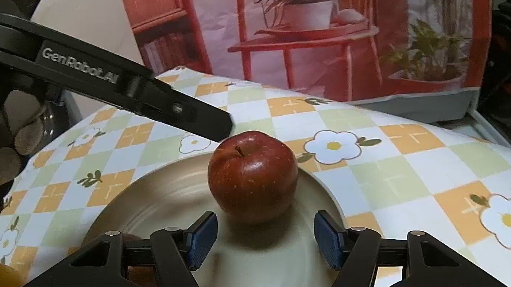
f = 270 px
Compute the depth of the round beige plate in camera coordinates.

16.9 centimetres

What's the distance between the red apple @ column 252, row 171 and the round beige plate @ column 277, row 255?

5.9 centimetres

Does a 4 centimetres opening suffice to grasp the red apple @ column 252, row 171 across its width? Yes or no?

no

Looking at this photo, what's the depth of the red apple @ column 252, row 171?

15.8 centimetres

